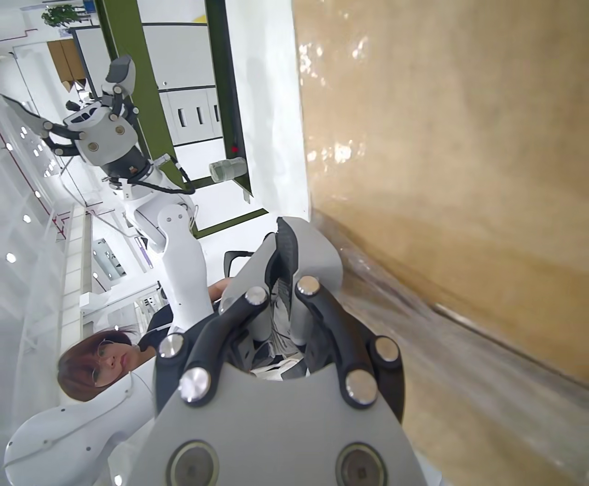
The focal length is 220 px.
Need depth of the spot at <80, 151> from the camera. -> 24.9 cm
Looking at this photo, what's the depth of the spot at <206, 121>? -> 150.7 cm
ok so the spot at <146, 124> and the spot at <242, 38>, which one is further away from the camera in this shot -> The spot at <146, 124>
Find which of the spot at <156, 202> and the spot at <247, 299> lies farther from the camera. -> The spot at <156, 202>
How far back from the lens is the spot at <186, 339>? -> 7.1 cm
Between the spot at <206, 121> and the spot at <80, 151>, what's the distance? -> 146.2 cm
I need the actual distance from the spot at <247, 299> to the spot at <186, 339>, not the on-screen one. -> 2.4 cm
